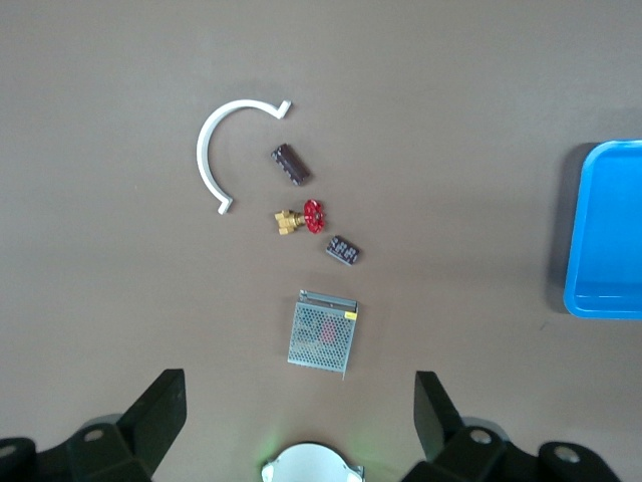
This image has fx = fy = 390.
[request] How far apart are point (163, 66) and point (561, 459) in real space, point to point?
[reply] distance from point (163, 66) to point (561, 459) is roughly 26.1 inches
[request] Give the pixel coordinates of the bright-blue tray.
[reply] (607, 302)
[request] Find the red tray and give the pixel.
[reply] This image doesn't seem to have a red tray in it.
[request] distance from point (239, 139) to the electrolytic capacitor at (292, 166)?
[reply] A straight line from point (239, 139) to the electrolytic capacitor at (292, 166) would be 3.9 inches long.
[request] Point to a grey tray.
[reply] I don't see any grey tray in this image.
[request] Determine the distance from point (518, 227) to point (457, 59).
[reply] A straight line from point (518, 227) to point (457, 59) would be 10.4 inches long.
